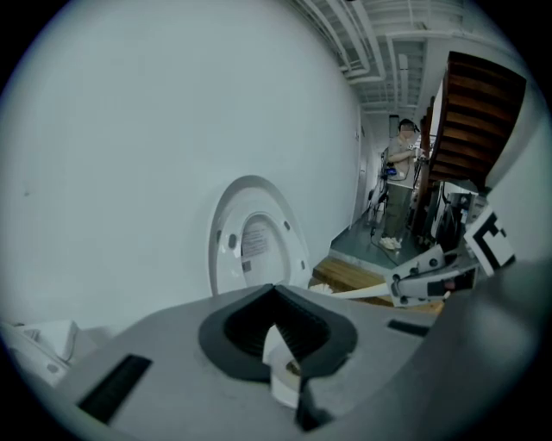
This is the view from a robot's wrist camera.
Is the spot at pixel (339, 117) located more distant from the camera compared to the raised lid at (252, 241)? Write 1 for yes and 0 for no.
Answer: 1
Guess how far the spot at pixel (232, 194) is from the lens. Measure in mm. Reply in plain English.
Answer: The spot at pixel (232, 194) sits 406 millimetres from the camera.
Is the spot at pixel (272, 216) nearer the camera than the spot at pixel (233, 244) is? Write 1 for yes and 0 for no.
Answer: 0
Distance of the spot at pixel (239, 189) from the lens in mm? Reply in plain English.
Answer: Relative to the camera, the spot at pixel (239, 189) sits at a depth of 424 millimetres.
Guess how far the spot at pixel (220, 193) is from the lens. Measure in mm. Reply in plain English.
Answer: From the lens, the spot at pixel (220, 193) is about 336 millimetres away.
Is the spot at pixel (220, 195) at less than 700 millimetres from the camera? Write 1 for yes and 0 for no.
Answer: 1
